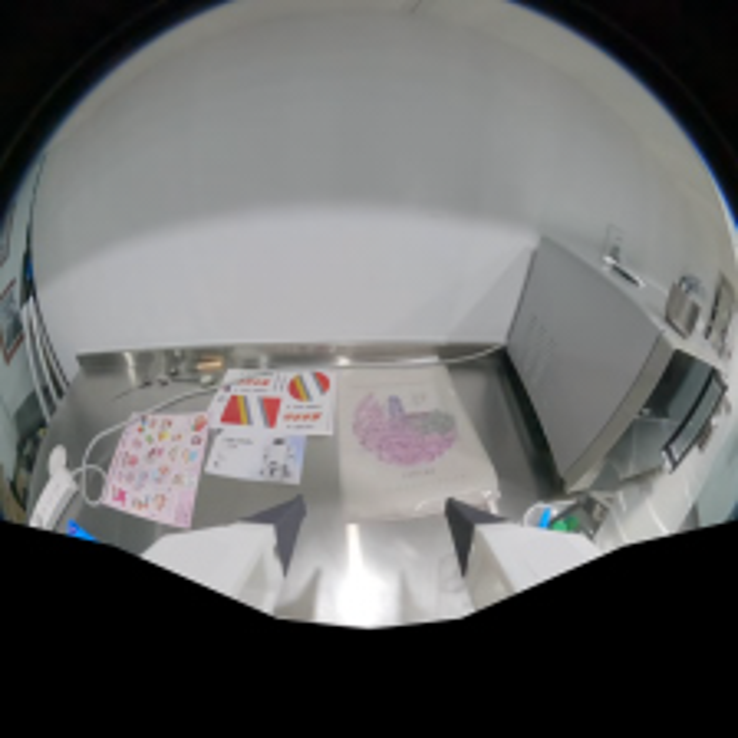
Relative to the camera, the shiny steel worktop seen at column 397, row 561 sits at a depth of 0.289 metres.
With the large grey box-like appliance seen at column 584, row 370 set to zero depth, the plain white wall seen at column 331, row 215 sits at 0.085 metres.
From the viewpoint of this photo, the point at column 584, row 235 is 0.415 metres away.
